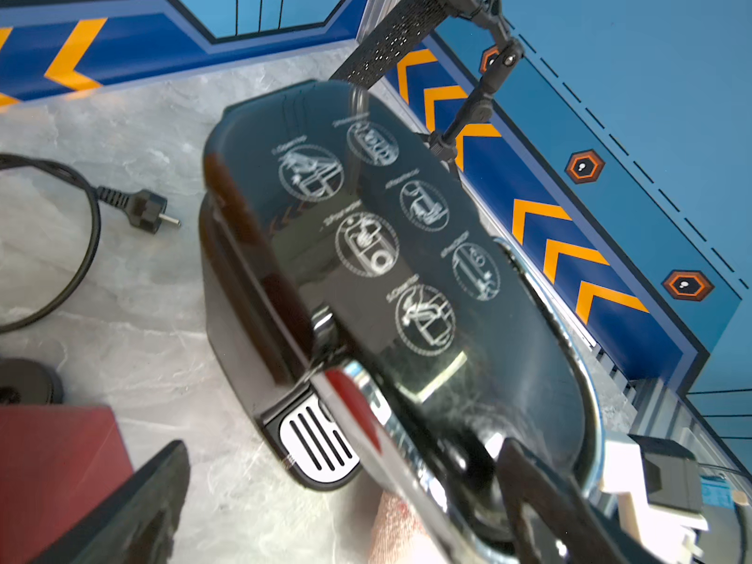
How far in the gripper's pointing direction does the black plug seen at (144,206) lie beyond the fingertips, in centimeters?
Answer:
Approximately 23.8 cm.
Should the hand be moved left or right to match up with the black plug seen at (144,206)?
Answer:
left
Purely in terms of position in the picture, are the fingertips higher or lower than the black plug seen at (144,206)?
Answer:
Lower.
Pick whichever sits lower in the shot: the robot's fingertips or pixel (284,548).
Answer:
Pixel (284,548).
